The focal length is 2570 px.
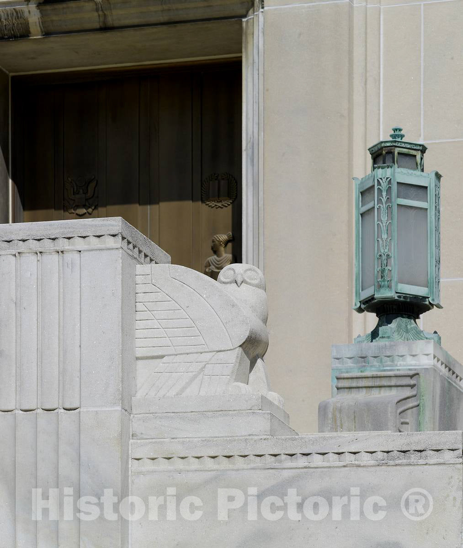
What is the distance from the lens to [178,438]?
49.9 feet

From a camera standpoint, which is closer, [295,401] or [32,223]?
[32,223]

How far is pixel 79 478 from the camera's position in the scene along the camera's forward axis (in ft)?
49.1

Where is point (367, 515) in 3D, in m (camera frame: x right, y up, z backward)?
(0.76, -1.35, -14.40)

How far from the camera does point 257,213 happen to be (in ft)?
81.4

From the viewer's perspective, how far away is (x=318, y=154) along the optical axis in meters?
24.6

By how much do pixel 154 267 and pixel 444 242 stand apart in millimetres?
8528

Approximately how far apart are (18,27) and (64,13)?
593 millimetres

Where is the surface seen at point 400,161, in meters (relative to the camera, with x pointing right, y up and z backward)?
(1.27, 0.85, -19.31)

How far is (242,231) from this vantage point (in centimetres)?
2494

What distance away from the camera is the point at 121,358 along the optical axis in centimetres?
1524

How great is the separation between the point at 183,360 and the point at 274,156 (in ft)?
30.7

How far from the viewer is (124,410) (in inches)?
597

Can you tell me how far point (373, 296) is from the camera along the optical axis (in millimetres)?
18797

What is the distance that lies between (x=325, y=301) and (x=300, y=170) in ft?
4.75

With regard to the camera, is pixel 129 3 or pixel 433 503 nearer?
pixel 433 503

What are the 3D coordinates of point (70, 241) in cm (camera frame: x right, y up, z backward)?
(-98, 20, -1566)

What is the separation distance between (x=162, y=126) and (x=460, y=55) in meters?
4.09

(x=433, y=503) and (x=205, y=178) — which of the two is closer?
(x=433, y=503)

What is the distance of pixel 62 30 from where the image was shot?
26.7 m

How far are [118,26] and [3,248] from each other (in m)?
10.8
